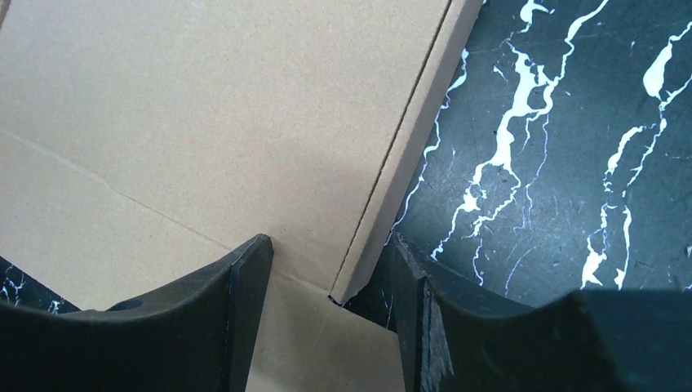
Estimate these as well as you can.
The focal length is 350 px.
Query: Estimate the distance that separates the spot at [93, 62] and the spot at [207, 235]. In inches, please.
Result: about 4.6 inches
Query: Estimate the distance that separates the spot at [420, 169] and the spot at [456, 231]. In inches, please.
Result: about 1.5 inches
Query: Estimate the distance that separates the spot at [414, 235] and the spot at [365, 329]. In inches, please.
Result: about 2.5 inches
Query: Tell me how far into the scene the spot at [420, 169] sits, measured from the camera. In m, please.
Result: about 0.198 metres
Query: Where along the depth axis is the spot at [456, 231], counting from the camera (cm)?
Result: about 19.0 centimetres
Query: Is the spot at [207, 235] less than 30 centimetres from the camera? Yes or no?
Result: yes
